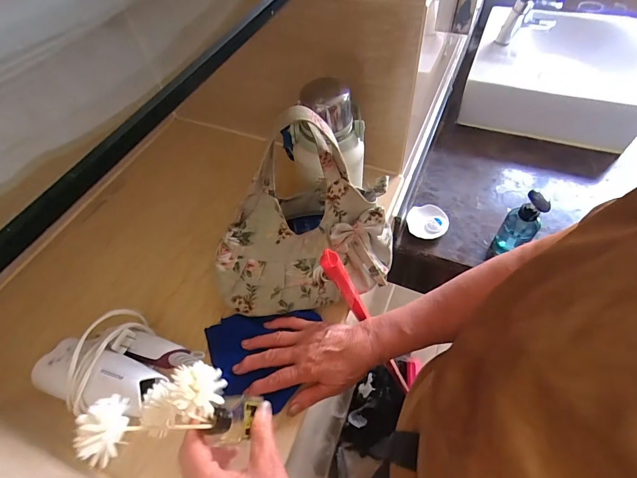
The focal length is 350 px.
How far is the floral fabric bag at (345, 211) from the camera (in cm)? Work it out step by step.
Edge pixels: (301, 105), (301, 310)
Actual size ≈ 25.0 cm
Size in the image = 310 − 105 = 205 px
Distance = focal length × actual size / size in the image = 350 × 25.0 / 205 = 42.7 cm
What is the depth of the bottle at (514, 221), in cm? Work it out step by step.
Edge pixels: (533, 189), (495, 256)
Actual size ≈ 14.8 cm
Size in the image = √((533 − 495)² + (256 − 189)²) = 77 px
Distance = focal length × actual size / size in the image = 350 × 14.8 / 77 = 67.3 cm
